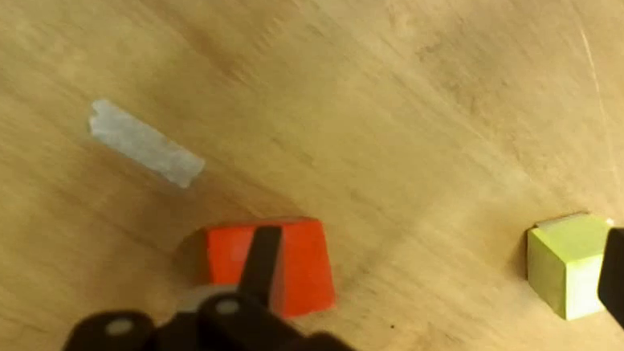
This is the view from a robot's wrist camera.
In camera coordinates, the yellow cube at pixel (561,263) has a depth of 23.2cm.
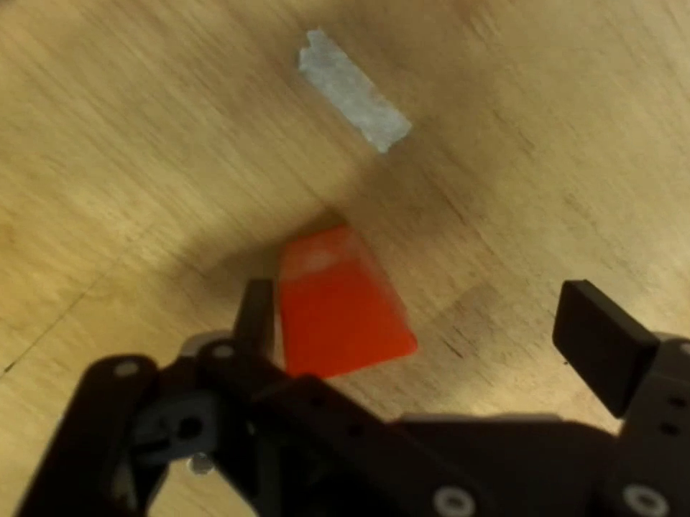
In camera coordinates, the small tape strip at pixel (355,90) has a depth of 16.5cm.
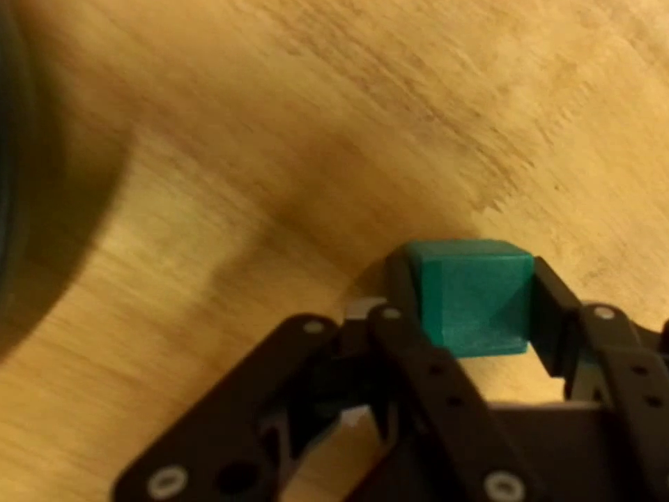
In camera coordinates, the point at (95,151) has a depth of 15.1cm.
